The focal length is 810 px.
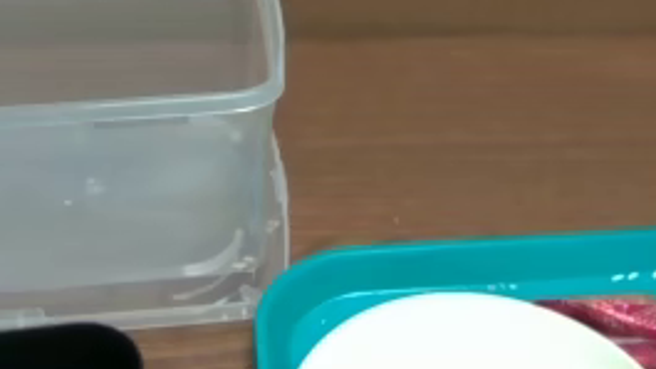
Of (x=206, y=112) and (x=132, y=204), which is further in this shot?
(x=132, y=204)

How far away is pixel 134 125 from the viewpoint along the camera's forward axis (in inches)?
11.97

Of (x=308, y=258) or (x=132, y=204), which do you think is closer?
(x=132, y=204)

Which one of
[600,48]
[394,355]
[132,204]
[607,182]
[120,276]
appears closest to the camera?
[394,355]

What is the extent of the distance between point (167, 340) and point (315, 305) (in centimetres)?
6.5

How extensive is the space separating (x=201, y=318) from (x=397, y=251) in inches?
3.60

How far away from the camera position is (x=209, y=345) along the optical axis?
0.341 meters

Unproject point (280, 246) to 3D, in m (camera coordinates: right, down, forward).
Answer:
(-0.023, 0.029, 0.392)

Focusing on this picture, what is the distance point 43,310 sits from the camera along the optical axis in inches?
13.64

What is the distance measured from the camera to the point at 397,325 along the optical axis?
0.939 feet

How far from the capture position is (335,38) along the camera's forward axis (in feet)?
2.004

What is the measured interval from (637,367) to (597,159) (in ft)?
0.735

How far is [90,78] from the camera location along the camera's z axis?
47.1cm

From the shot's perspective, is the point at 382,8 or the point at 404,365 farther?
the point at 382,8

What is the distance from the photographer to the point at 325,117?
507 millimetres

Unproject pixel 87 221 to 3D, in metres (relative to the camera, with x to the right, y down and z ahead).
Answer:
(-0.101, 0.015, 0.335)

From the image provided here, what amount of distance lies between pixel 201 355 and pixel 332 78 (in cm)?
26.5

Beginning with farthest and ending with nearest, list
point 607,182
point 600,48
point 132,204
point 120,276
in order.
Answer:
point 600,48 > point 607,182 > point 120,276 > point 132,204

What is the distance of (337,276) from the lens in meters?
0.362

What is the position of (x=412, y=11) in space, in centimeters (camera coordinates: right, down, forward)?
(6.3, -13.2, 60.7)

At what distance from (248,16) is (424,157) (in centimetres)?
12.9

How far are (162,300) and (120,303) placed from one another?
0.060ft

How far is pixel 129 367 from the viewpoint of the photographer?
11.24 inches
